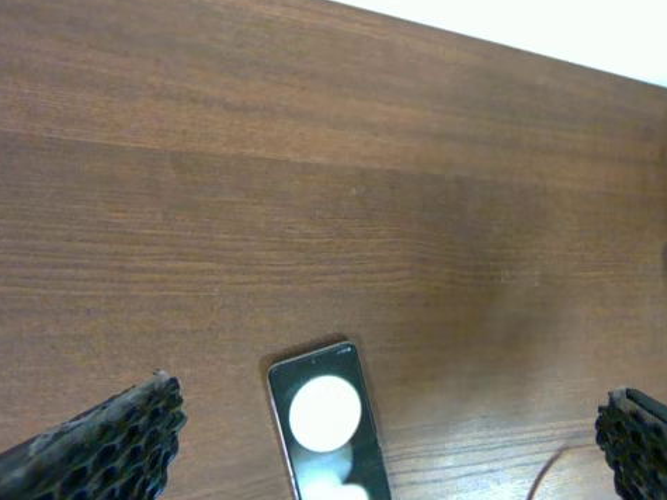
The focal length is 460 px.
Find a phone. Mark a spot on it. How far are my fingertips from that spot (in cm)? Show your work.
Where the fingertips would meet: pixel (396, 409), depth ≈ 9.5 cm
Phone: pixel (318, 386), depth ≈ 34.9 cm
Forward = object depth − fingertip depth = 34.9 − 9.5 = 25.4 cm
Right of the fingertips ≈ -6.2 cm
Down from the fingertips ≈ 7.2 cm
Total distance = √(forward² + right² + down²) = √(25.4² + (-6.2)² + 7.2²) = 27.1 cm
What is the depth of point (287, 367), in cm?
34.1
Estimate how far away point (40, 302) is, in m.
0.286
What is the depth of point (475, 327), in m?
0.421
